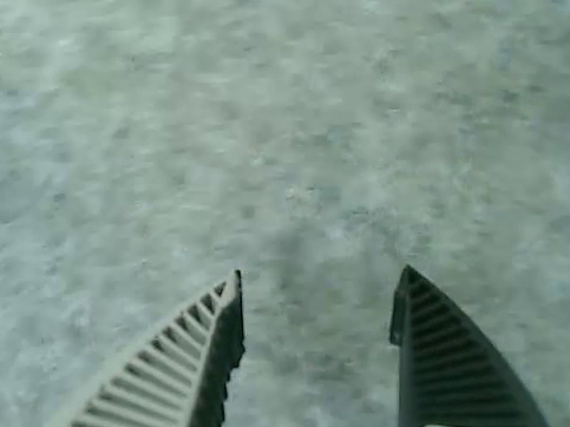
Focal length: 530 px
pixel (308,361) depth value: 142 mm.
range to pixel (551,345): 139 mm.
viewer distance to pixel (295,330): 143 mm.
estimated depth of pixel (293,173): 149 mm.
